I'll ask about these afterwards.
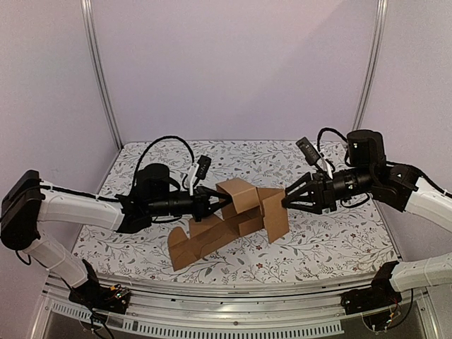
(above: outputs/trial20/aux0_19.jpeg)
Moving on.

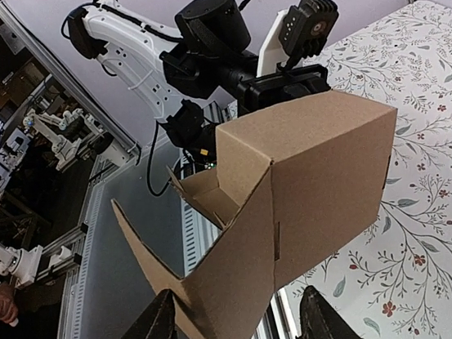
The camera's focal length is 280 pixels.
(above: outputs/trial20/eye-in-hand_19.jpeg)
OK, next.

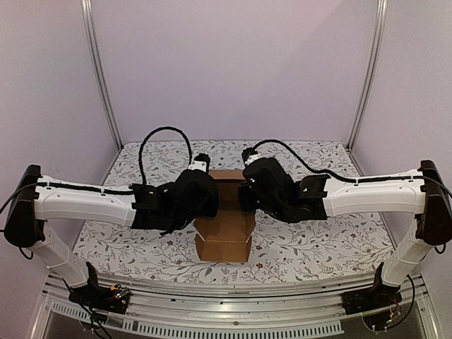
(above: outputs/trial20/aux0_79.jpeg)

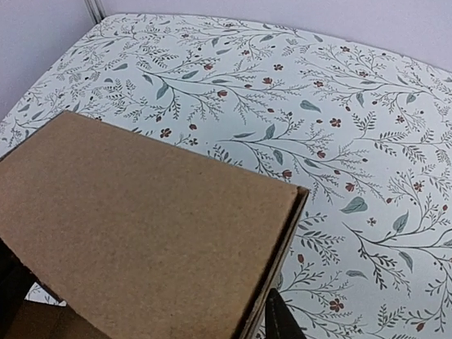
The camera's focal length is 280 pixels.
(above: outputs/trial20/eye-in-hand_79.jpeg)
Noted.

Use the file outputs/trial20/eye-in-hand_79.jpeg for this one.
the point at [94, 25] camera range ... 0.664 meters
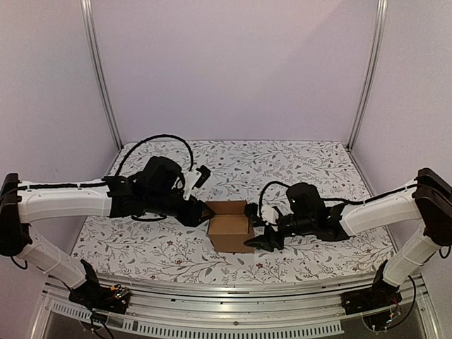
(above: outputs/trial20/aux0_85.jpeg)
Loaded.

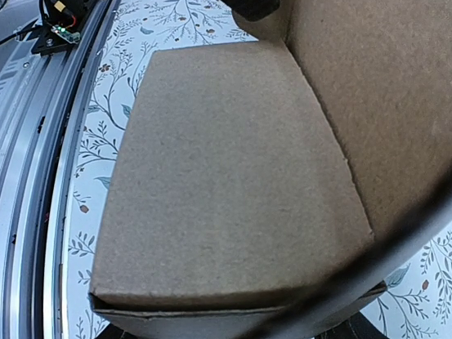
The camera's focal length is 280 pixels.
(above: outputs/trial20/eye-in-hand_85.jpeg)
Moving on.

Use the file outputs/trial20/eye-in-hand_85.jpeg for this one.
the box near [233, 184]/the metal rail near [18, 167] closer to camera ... the box
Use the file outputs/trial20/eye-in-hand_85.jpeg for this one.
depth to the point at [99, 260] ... 0.049 meters
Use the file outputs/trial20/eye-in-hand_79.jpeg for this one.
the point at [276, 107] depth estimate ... 0.385 meters
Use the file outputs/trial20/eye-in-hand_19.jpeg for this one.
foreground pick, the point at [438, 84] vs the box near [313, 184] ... the box near [313, 184]
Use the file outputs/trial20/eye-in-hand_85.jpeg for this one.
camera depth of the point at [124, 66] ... 0.299 meters
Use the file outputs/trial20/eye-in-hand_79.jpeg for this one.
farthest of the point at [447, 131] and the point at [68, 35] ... the point at [68, 35]
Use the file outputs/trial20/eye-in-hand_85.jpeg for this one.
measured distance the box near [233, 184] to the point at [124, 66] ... 0.296 meters
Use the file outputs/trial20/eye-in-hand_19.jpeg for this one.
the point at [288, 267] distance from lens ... 0.162 meters
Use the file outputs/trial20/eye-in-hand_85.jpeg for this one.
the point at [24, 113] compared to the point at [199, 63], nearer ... the point at [199, 63]
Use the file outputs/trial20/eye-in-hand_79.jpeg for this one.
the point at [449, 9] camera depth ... 0.317 meters
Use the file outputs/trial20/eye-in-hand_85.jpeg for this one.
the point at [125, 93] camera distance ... 0.273 meters
